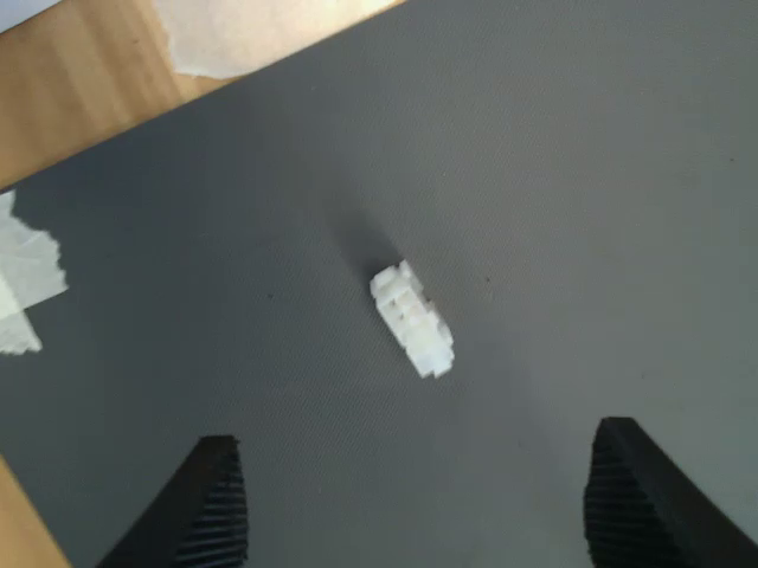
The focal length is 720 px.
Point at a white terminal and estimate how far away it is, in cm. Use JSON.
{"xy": [411, 321], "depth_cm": 19.1}
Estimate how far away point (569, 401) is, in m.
0.210
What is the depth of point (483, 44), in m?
0.185
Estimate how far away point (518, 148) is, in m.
0.191
